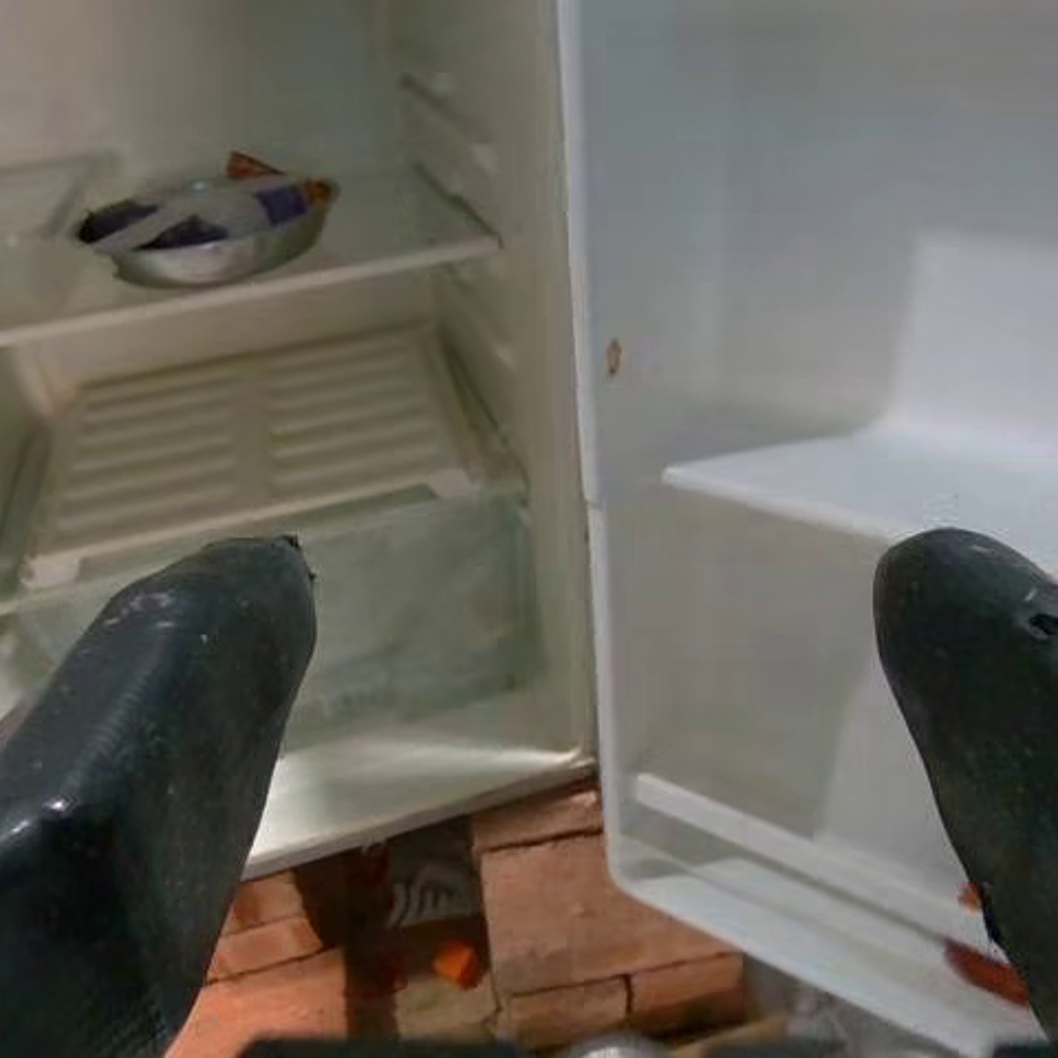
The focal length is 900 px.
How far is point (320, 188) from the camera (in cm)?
59.9
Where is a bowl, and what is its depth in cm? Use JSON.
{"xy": [210, 263], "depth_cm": 54.0}
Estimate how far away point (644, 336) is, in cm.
40.0
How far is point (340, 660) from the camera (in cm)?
74.8
